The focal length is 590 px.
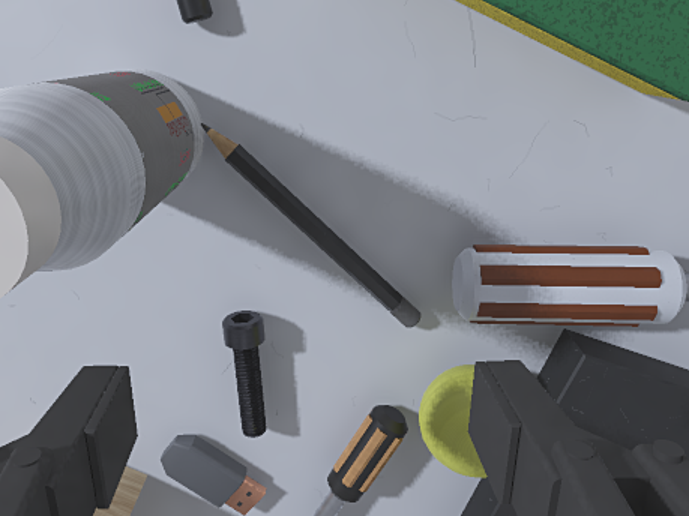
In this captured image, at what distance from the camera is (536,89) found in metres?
0.200

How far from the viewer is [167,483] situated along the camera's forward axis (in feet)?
0.838

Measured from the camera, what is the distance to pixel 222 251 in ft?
0.716

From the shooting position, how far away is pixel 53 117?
0.383 ft

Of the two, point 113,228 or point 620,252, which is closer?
point 113,228

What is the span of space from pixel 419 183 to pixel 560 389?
0.293ft

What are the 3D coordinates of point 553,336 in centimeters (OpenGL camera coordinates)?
(7.9, -3.0, -23.2)

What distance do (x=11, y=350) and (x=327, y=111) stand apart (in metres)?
0.159

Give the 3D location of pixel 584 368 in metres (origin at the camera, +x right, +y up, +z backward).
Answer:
(0.083, -0.038, -0.213)

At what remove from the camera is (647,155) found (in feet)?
0.683

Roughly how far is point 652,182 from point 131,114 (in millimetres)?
172

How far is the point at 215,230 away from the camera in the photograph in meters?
0.215

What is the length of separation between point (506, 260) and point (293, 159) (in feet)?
0.262

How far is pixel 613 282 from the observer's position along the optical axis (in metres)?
0.197

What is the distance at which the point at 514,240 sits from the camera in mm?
218

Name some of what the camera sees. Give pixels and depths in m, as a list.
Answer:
- plug (210, 473): 0.241 m
- pencil (314, 228): 0.208 m
- screwdriver (362, 461): 0.231 m
- bottle (26, 183): 0.100 m
- bolt (248, 366): 0.222 m
- ball (451, 420): 0.205 m

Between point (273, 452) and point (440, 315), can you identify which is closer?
point (440, 315)
